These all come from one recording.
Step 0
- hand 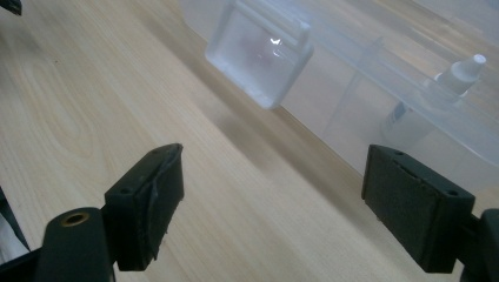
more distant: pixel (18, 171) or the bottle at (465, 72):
Pixel (18, 171)
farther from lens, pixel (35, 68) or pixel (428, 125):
Pixel (35, 68)
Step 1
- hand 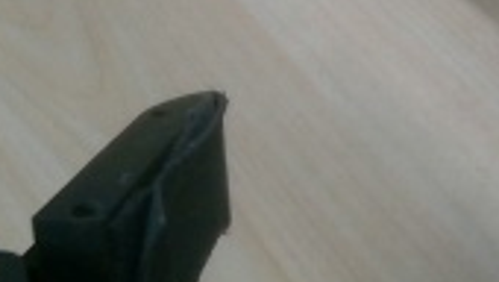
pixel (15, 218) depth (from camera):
178 mm
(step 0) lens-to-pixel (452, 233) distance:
66 mm
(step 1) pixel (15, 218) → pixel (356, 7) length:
103 mm
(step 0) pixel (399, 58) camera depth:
248 mm
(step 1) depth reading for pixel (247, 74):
177 mm
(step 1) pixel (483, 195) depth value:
149 mm
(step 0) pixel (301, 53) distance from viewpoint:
140 mm
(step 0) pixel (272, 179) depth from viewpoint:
197 mm
